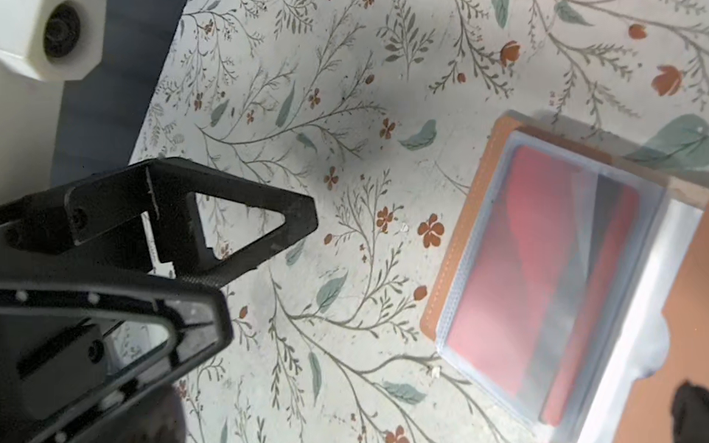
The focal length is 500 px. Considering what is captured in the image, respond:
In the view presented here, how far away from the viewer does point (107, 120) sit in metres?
0.640

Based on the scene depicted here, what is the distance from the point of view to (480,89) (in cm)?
24.1

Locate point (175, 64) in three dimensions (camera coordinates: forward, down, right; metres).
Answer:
(0.564, -0.166, -0.193)

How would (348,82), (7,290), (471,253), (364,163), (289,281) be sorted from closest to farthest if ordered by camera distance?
(7,290) → (471,253) → (364,163) → (348,82) → (289,281)

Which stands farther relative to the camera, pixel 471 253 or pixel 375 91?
pixel 375 91

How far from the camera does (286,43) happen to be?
39.4 centimetres

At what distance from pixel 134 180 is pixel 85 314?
107 mm

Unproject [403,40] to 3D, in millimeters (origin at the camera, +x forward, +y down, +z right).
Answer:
(290, -104, 30)

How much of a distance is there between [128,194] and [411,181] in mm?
134

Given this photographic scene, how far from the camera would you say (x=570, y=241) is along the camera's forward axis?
0.595 ft

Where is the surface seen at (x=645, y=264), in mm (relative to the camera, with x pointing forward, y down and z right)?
(164, 14, 101)

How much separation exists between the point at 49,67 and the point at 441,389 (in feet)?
0.656

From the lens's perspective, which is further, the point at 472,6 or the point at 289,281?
the point at 289,281

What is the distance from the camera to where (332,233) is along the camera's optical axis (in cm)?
32.0

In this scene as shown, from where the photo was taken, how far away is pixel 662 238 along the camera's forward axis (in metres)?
0.160

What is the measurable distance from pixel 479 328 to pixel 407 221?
8.0 cm

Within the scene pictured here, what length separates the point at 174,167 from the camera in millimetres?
245

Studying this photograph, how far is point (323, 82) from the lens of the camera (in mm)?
349

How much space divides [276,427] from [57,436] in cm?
20.3

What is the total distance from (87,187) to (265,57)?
237mm

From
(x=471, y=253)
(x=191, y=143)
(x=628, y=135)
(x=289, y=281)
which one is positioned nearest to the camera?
(x=628, y=135)

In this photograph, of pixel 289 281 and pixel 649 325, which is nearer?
pixel 649 325

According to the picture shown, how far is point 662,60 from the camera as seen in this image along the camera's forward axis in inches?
6.81
